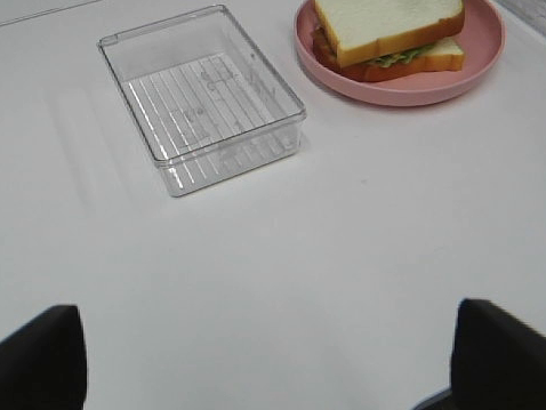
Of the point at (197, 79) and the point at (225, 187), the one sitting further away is the point at (197, 79).
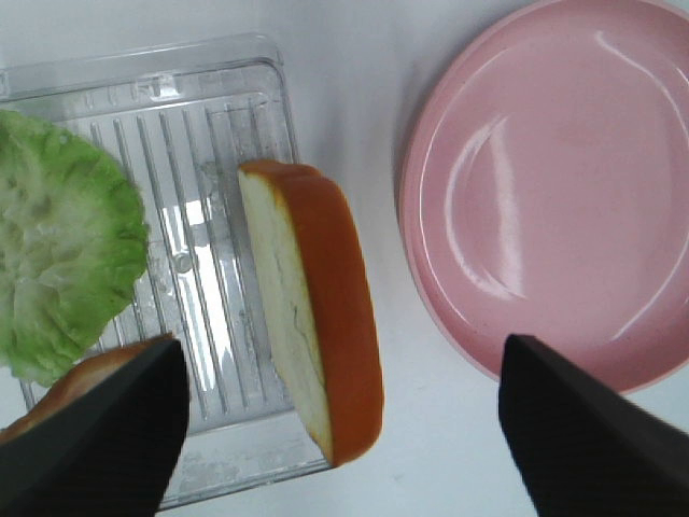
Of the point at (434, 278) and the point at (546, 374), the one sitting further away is the point at (434, 278).
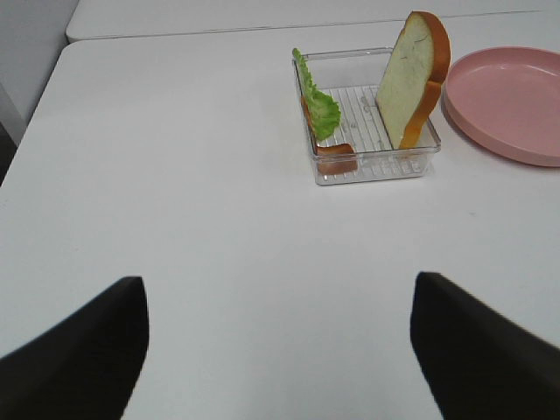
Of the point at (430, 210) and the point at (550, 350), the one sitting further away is the point at (430, 210).
